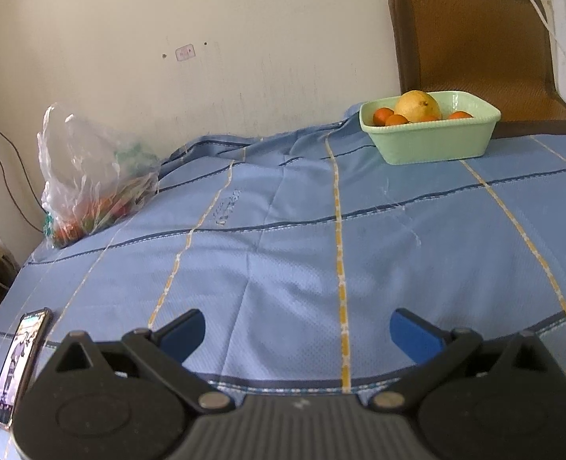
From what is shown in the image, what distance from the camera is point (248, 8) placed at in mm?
378

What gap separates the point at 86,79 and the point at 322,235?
55.1 cm

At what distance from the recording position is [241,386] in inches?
6.14

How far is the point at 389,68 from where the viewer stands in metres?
0.427

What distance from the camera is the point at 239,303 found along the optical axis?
212 millimetres

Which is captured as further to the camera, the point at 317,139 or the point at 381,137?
the point at 317,139

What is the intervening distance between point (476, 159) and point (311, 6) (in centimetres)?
34.3

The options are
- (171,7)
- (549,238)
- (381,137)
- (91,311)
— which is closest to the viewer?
(549,238)

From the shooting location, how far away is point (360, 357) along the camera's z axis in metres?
0.151

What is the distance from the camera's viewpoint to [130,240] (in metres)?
0.346

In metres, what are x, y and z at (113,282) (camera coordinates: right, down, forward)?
(-0.186, 0.055, 0.282)

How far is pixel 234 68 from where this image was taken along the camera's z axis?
44.1 cm

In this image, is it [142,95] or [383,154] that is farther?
[142,95]

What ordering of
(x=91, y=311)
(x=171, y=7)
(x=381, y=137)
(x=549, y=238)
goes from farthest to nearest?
(x=171, y=7) > (x=381, y=137) > (x=91, y=311) > (x=549, y=238)

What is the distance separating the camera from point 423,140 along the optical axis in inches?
11.28

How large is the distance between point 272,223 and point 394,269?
132mm

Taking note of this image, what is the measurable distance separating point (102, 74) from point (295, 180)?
0.441 m

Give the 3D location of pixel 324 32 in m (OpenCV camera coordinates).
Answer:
(0.061, -0.323, 0.400)

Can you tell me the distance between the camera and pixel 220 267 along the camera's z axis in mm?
252

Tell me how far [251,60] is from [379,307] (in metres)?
0.437

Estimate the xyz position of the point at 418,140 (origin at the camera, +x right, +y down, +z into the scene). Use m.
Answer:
(0.147, -0.099, 0.289)

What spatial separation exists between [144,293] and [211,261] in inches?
2.88
